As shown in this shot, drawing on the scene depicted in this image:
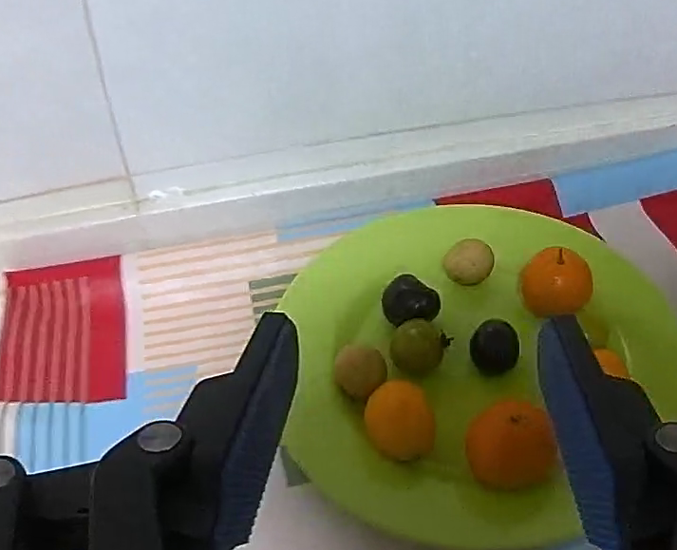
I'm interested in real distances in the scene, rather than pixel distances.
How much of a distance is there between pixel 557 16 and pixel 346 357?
242mm

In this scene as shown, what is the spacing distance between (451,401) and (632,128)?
24.9 centimetres

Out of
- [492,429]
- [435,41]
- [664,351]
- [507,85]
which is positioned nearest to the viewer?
[492,429]

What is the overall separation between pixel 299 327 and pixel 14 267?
20.0 centimetres

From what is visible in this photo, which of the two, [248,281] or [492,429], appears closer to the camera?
[492,429]

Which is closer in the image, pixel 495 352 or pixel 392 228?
pixel 495 352

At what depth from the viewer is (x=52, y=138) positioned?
0.310 meters

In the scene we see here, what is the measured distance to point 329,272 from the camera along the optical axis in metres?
0.332

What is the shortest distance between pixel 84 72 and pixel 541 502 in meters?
0.313

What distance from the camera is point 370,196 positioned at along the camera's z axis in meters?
0.367

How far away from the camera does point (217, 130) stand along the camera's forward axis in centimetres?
33.1

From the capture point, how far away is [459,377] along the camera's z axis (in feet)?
0.965

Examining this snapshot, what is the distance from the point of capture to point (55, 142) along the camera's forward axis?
312mm

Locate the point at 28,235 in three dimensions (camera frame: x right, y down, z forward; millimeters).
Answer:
(-200, -18, 336)

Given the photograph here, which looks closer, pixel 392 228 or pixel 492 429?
pixel 492 429

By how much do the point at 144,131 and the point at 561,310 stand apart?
10.09 inches

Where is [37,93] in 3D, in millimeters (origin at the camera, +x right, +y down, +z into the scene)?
(-174, -94, 288)

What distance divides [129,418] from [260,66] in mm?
204

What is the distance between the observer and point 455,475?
252mm

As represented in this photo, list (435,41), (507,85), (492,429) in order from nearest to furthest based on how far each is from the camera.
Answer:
(492,429) < (435,41) < (507,85)

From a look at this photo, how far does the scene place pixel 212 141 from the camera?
33.6 centimetres

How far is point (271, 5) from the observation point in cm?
28.3

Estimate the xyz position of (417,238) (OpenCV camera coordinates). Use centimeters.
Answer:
(4.7, -2.2, 34.9)
